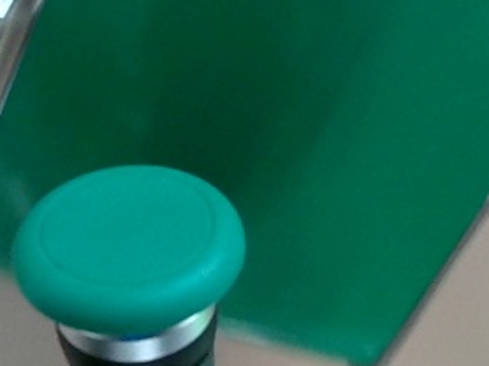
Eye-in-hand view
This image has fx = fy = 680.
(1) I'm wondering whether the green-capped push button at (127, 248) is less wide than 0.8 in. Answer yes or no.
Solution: no
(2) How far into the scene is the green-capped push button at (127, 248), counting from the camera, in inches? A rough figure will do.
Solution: 4 in
